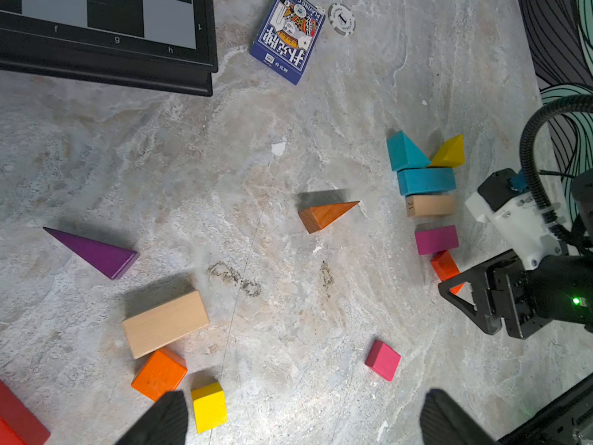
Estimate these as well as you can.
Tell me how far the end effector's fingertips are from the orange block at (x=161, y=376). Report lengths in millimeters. 178 millimeters
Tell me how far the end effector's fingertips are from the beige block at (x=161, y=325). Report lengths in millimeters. 176 millimeters
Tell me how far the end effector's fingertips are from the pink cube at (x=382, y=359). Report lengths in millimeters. 261 millimeters
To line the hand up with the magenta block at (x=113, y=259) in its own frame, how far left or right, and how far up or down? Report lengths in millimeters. left by 142 millimeters, down by 30 millimeters
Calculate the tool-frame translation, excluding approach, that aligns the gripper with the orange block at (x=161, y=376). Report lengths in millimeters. left by 107 millimeters, down by 105 millimeters
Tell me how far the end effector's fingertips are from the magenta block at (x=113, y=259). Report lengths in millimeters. 196 millimeters
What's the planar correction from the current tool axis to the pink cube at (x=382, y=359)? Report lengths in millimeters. right by 89 millimeters, down by 175 millimeters
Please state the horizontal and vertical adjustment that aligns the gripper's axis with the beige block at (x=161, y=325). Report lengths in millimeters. left by 109 millimeters, down by 76 millimeters
